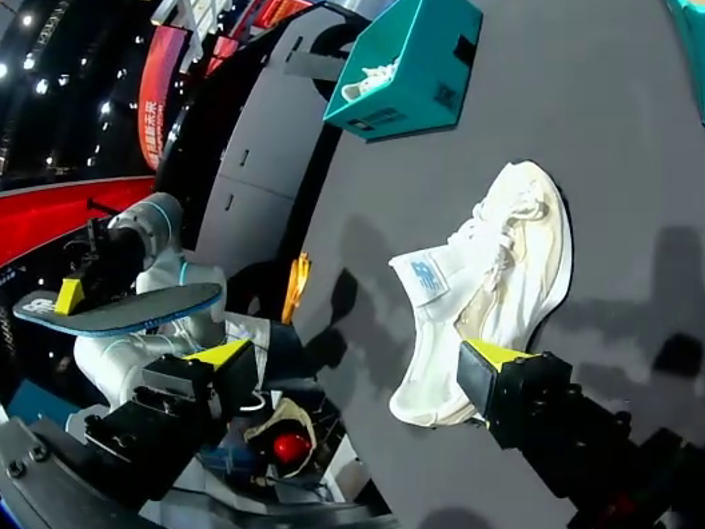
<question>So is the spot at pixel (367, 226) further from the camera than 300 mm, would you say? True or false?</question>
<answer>True</answer>
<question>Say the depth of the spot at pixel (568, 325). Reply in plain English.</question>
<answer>Approximately 214 mm.</answer>
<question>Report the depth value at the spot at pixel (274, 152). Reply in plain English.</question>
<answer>The camera is 2347 mm from the spot at pixel (274, 152).</answer>
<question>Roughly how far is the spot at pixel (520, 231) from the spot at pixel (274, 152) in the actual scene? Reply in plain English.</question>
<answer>My estimate is 2490 mm.</answer>
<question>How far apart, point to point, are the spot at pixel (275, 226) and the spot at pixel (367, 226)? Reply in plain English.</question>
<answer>Straight line: 2123 mm.</answer>
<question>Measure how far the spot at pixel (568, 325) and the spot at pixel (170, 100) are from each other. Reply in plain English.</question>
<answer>The distance is about 6742 mm.</answer>
